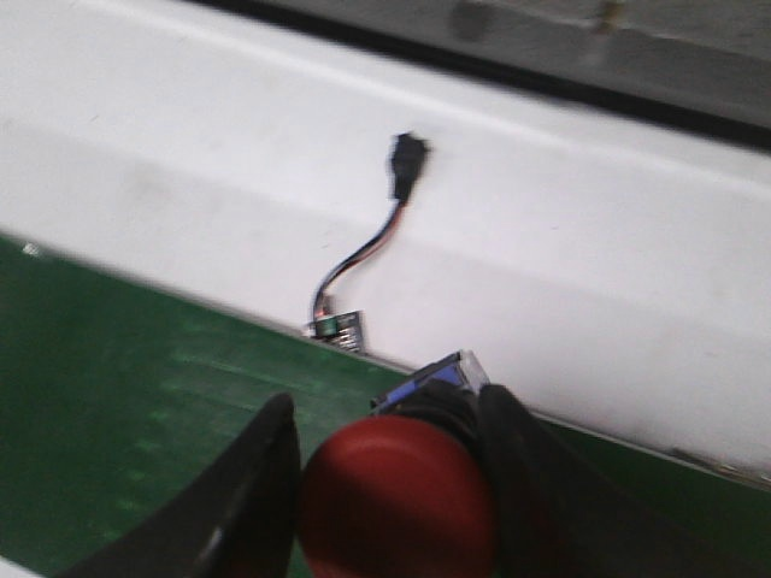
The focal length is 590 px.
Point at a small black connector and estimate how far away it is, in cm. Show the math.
Pixel: (411, 151)
Edge pixels: (395, 197), (414, 138)
Span in pixels = √((414 − 395)² + (197 − 138)²) = 62 px
Real span ≈ 3.7 cm
Depth = focal length × real span ÷ span in pixels = 590 × 3.7 ÷ 62 = 35.2 cm
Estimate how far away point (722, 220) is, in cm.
32.8
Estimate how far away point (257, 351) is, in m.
0.288
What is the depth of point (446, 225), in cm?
35.3
